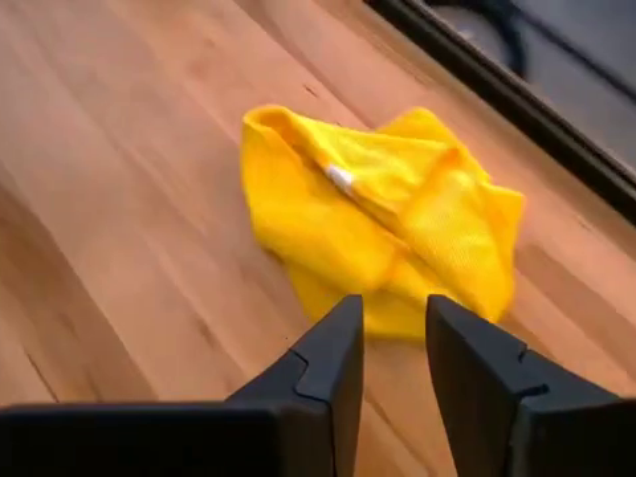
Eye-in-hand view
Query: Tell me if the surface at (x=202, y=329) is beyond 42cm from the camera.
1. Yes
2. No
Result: 2
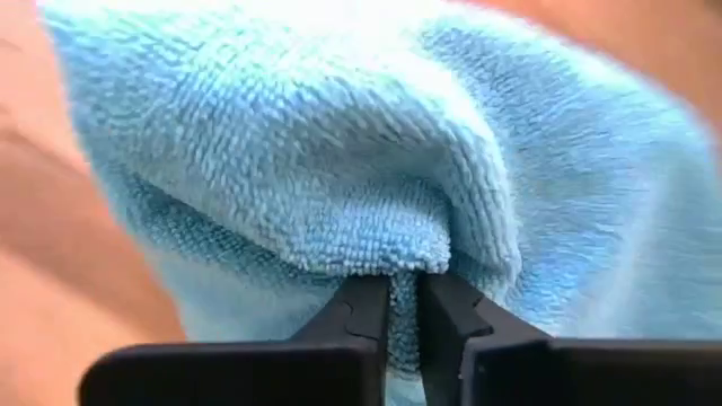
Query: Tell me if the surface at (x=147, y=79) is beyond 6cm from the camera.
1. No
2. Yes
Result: 2
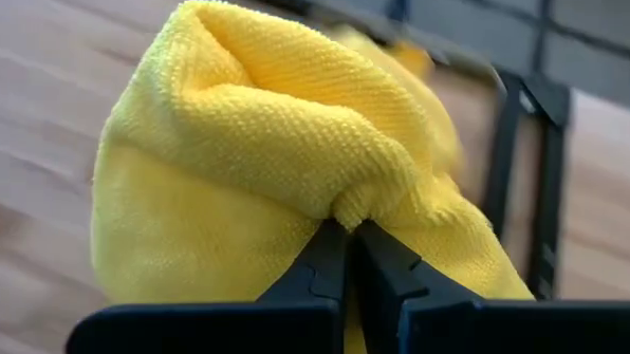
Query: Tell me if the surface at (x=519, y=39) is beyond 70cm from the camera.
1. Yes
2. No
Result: 1
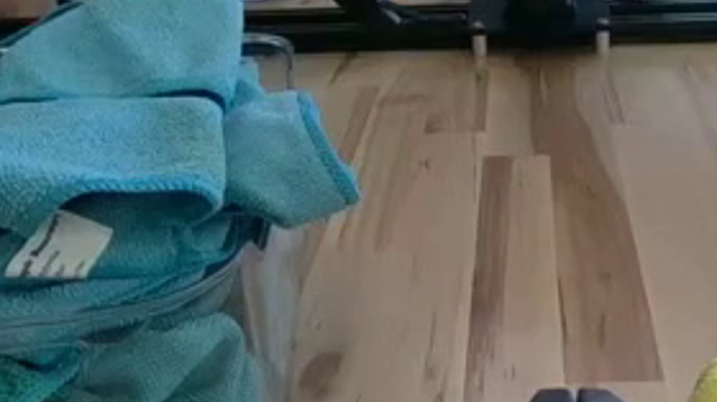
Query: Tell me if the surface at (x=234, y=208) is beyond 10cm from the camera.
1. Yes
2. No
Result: 1
